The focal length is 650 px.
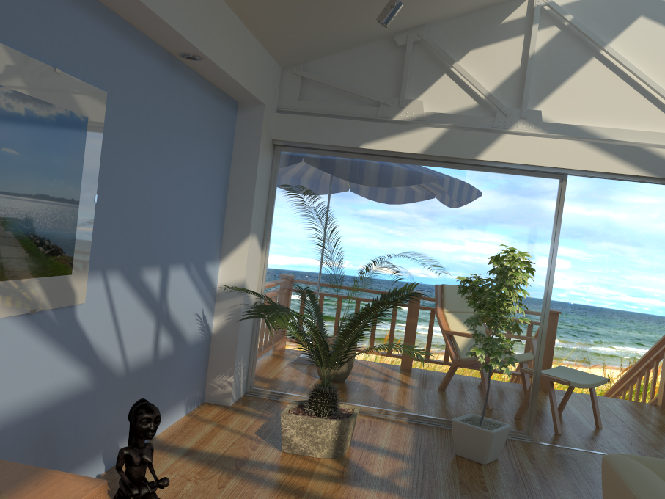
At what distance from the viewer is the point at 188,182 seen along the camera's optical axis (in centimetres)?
394

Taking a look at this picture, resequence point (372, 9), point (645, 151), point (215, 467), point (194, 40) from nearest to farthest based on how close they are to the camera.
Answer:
1. point (194, 40)
2. point (215, 467)
3. point (372, 9)
4. point (645, 151)

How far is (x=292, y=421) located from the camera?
3.88 meters

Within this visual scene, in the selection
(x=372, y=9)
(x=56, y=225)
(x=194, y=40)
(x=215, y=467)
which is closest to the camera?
(x=56, y=225)

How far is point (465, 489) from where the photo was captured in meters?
3.68

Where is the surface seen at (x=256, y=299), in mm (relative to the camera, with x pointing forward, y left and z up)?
(5103, 595, -389)

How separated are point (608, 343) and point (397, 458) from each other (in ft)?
26.3

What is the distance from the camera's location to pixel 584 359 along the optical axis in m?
11.0

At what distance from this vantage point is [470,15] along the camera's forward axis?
484cm

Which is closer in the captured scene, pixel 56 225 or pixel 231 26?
pixel 56 225

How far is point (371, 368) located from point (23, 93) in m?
3.38

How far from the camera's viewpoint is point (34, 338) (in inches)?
100.0

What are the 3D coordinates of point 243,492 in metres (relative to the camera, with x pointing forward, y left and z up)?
(3.26, 0.45, -1.23)

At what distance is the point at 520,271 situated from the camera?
156 inches

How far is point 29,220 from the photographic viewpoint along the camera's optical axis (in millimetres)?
2408

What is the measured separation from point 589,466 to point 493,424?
720 mm

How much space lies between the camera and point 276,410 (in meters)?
4.77

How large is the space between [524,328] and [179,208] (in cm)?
265

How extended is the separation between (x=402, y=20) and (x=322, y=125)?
3.07ft

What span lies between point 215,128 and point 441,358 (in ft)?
7.74

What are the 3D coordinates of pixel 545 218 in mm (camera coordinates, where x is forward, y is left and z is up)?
(4797, -1564, 228)

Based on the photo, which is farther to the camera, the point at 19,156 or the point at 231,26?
the point at 231,26

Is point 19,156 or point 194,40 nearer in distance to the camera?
point 19,156
